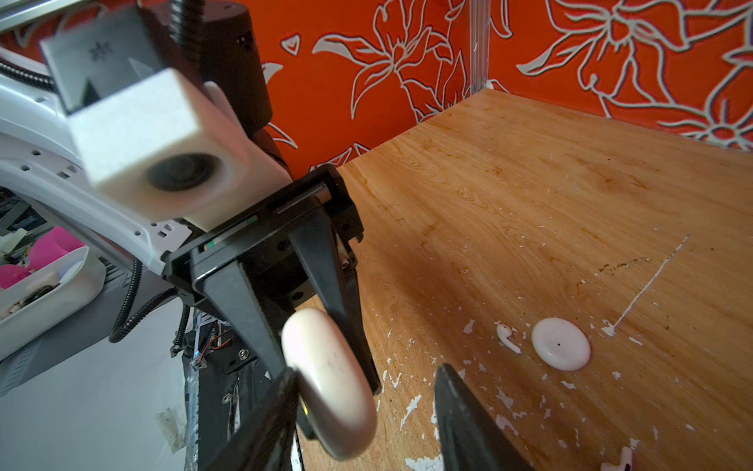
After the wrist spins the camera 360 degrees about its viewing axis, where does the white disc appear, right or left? right
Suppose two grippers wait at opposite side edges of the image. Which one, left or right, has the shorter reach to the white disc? right
